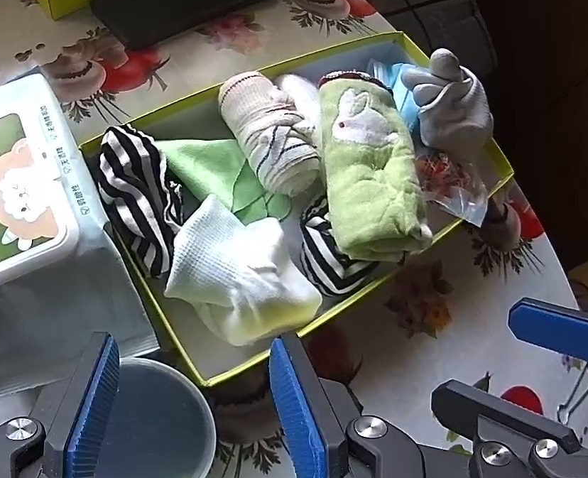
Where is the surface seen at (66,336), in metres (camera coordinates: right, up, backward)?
(-0.107, -0.048, -0.185)

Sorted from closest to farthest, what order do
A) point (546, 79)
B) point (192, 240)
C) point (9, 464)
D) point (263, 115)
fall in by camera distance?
point (9, 464)
point (192, 240)
point (263, 115)
point (546, 79)

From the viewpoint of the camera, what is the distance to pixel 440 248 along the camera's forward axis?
12.32 inches

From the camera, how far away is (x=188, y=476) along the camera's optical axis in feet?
0.538

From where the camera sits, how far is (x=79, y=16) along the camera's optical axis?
0.987ft

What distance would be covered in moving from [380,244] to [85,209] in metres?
0.152

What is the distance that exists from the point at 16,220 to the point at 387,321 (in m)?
0.226

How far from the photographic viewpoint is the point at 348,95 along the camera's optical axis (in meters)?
0.254

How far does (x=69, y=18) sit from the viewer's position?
11.71 inches

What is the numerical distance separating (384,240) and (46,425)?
0.191 metres

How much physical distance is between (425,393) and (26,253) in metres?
0.251

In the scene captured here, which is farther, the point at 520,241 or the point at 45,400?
the point at 520,241

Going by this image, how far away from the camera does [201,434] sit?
6.75 inches

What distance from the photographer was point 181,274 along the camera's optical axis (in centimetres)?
20.9

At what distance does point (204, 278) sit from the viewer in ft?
0.698

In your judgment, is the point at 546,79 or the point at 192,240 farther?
the point at 546,79

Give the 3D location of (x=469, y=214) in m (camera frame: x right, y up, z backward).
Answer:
(0.120, 0.016, -0.280)

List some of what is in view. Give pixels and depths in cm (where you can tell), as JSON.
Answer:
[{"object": "striped cloth", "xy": [137, 198], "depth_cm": 20.8}, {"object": "clear round container", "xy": [158, 440]}, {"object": "white sock", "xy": [236, 269], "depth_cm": 21.6}, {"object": "rolled beige sock", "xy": [275, 141], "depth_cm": 24.1}, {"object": "shallow green tray", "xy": [364, 287], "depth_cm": 26.2}, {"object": "green rabbit towel", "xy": [371, 177], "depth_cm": 24.2}]
